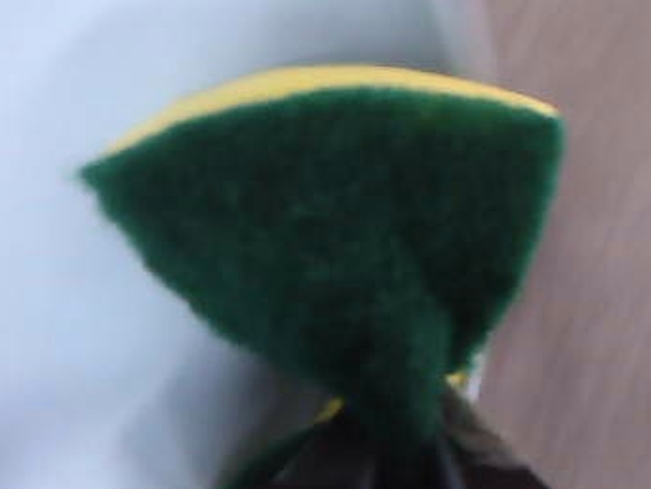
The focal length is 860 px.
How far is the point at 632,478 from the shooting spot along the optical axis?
288mm

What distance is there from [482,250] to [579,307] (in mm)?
191

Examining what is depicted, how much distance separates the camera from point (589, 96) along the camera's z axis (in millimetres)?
313

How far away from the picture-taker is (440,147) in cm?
12.2

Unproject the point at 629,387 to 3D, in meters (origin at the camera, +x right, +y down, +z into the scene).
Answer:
(0.107, 0.050, 0.295)

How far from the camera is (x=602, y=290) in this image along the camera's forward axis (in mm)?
299

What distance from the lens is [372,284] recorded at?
11.3cm

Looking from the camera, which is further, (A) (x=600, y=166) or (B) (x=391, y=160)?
(A) (x=600, y=166)

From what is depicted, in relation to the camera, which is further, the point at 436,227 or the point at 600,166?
the point at 600,166

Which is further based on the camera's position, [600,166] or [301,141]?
[600,166]

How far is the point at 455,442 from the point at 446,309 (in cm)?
1.8

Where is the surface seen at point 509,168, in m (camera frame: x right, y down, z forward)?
(0.027, -0.011, 0.123)

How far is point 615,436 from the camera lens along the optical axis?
29.0 centimetres

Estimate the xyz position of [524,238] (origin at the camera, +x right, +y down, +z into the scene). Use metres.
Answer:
(0.029, -0.001, 0.122)

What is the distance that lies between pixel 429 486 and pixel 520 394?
18.7 centimetres

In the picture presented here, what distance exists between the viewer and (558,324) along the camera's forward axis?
0.961ft

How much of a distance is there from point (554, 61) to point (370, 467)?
0.798ft

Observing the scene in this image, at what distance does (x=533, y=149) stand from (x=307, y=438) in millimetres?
103

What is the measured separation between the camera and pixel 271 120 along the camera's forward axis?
0.125 m

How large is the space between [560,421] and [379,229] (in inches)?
7.67

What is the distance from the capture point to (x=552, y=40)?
0.314 metres
